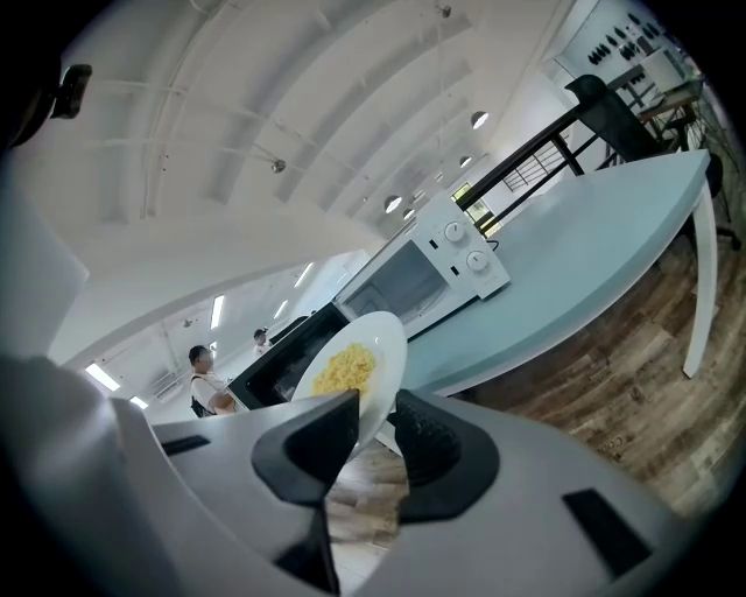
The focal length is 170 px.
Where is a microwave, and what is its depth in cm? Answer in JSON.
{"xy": [438, 264], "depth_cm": 40.2}
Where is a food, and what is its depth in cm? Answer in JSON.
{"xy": [347, 370], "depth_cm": 14.9}
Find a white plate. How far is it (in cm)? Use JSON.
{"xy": [379, 330], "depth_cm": 15.1}
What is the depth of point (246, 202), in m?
2.422
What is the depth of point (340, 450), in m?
0.080
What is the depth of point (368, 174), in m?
3.917
